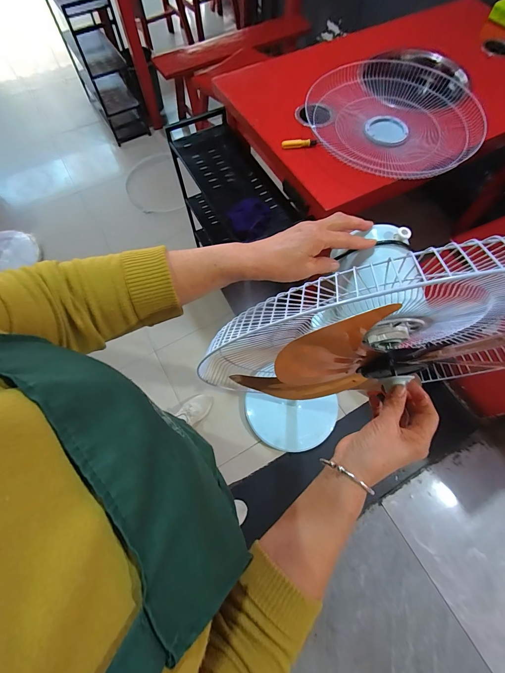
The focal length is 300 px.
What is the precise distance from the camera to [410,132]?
0.906 metres

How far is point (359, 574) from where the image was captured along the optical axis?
1.057 m

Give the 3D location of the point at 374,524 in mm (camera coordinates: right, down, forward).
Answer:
(450, 697, 1128)

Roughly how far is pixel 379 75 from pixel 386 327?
1099 mm

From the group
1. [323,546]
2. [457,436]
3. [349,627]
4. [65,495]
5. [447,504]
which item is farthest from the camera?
[457,436]

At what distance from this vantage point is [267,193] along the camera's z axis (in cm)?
96.6

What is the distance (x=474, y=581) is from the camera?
1051 mm

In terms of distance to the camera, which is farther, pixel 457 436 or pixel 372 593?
pixel 457 436

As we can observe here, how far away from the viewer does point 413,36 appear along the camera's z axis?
1.240 m

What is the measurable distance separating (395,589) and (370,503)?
260 millimetres

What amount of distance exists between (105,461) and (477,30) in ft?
6.470

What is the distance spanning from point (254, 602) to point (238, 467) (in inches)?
37.02

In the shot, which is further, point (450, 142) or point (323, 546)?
point (450, 142)

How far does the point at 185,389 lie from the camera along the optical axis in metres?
1.300

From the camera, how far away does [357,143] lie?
92.3 centimetres

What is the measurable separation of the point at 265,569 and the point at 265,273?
309 millimetres

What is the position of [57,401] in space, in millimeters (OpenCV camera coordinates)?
(-129, 43, 202)

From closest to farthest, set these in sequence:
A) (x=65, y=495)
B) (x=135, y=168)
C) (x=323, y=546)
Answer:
(x=65, y=495) < (x=323, y=546) < (x=135, y=168)

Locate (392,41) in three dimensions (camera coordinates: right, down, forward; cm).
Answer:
(56.9, -119.5, 123.5)

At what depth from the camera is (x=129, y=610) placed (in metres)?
0.168

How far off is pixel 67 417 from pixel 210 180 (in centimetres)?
98.3

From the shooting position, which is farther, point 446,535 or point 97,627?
point 446,535

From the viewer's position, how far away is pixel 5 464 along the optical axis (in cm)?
16.6
